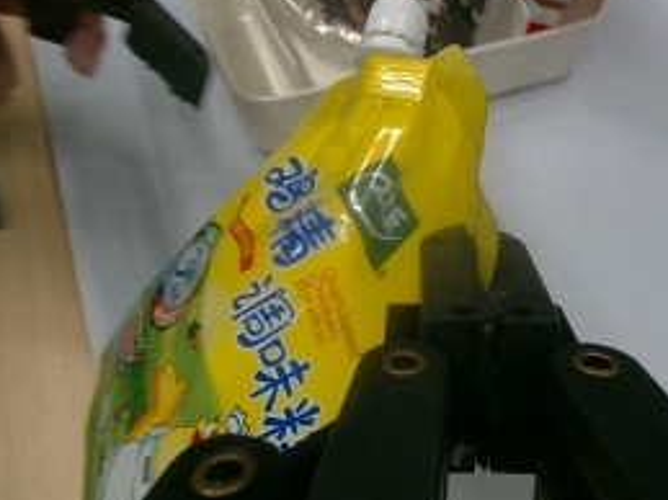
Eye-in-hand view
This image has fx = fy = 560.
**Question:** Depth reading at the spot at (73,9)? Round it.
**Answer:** 22 centimeters

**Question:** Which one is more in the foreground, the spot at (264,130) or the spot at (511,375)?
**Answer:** the spot at (511,375)

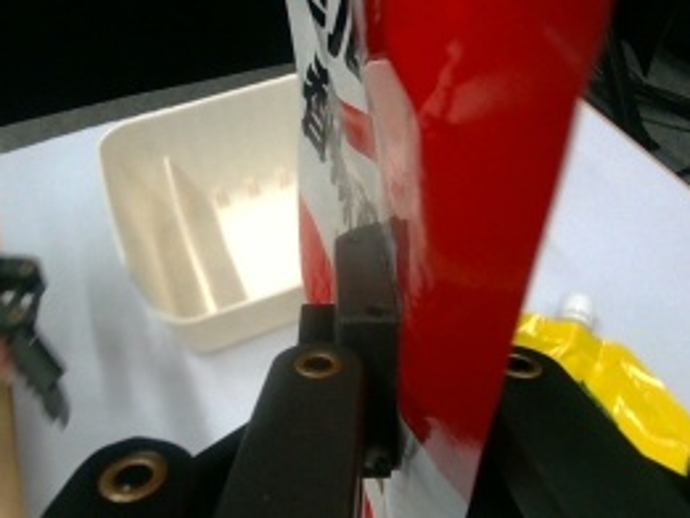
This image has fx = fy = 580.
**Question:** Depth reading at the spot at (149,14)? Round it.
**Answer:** 122 centimeters

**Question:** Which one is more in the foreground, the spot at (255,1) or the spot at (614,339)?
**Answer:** the spot at (614,339)

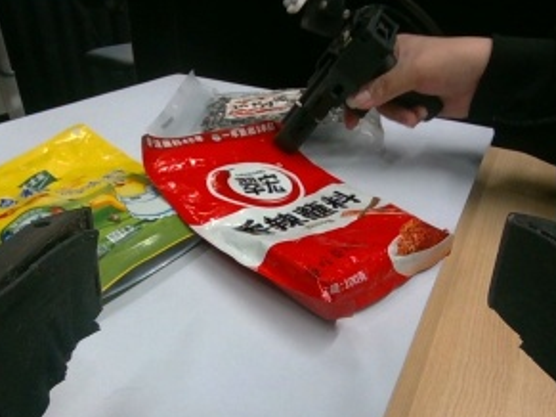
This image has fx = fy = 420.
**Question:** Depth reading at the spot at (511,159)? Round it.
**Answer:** 49 centimeters

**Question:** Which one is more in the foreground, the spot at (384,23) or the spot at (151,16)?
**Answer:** the spot at (384,23)

